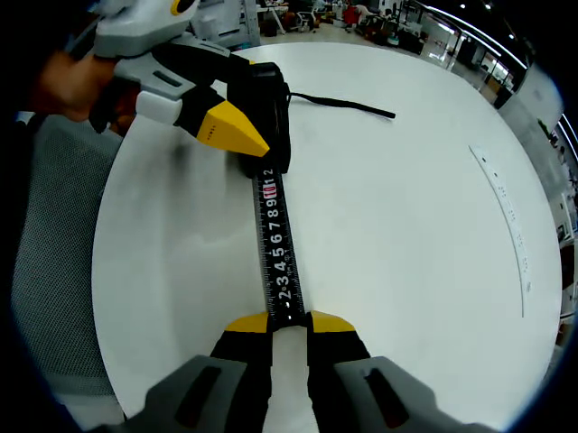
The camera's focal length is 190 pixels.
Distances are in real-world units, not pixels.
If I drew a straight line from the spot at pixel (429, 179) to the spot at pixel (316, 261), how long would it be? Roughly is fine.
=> 0.15 metres
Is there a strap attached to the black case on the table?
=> Yes, a black one.
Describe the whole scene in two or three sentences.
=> A black tape measure is pulled out across a round white table, held between two grippers with yellow tips. A long white strip with markings lies near the right edge of the table. A grey mesh surface is on the left, and a cluttered indoor space is visible in the background.
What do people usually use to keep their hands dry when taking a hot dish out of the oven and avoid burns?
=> Oven mitts
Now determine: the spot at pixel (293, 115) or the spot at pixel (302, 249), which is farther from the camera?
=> the spot at pixel (293, 115)
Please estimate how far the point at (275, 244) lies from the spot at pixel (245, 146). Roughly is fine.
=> 0.07 metres
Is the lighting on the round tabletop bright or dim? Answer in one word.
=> Bright
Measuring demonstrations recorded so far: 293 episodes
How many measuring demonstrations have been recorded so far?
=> 293 episodes
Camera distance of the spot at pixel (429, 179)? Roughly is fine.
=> 0.16 metres
